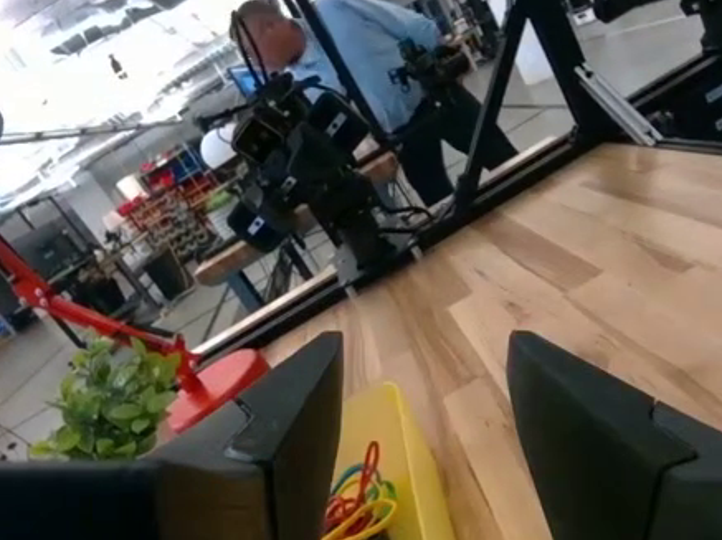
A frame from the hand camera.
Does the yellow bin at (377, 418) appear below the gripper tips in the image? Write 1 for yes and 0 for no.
1
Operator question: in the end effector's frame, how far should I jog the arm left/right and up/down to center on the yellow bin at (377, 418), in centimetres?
left by 1.8 centimetres, down by 17.1 centimetres
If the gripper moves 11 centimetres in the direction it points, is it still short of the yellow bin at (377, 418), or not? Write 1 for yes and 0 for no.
1
